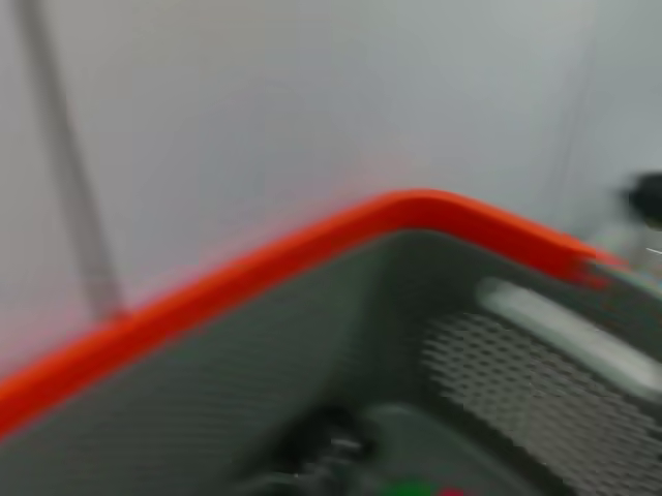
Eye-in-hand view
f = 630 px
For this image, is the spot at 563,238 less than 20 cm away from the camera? no
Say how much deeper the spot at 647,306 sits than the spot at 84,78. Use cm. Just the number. 6.5
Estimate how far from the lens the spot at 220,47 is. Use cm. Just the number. 27.9
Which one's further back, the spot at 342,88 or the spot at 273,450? spot at 273,450
